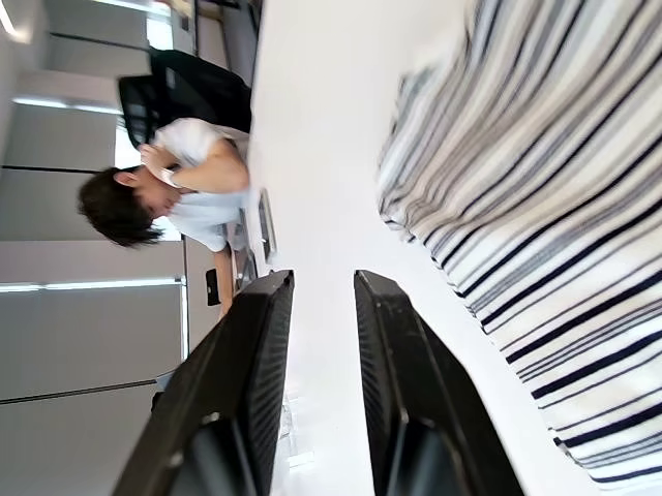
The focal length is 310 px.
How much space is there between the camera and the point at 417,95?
0.724ft

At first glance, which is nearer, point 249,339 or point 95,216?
point 249,339

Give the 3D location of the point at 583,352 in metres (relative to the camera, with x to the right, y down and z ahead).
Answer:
(0.103, 0.036, 0.128)

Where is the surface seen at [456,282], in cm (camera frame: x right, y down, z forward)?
(7.1, 1.0, 18.1)

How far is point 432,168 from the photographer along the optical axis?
210 mm

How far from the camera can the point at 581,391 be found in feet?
0.427

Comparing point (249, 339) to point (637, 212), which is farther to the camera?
point (637, 212)

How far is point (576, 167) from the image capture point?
140mm

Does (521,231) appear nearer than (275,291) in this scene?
No

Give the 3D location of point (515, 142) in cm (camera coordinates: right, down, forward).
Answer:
(9.4, -6.3, 16.2)

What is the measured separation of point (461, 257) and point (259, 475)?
0.493 feet

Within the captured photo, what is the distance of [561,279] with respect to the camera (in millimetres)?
136

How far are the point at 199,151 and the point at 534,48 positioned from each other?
0.928 m

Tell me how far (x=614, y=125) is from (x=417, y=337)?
0.142 meters

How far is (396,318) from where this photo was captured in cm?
6.7

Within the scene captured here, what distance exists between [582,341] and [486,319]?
0.044 meters

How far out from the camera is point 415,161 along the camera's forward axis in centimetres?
22.1

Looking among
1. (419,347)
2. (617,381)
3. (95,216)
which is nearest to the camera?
(419,347)

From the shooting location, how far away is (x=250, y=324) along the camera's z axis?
0.214 ft

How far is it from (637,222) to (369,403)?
12.8cm

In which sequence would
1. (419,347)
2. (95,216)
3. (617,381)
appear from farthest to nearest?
(95,216)
(617,381)
(419,347)

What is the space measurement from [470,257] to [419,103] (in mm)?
119

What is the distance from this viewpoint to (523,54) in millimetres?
160
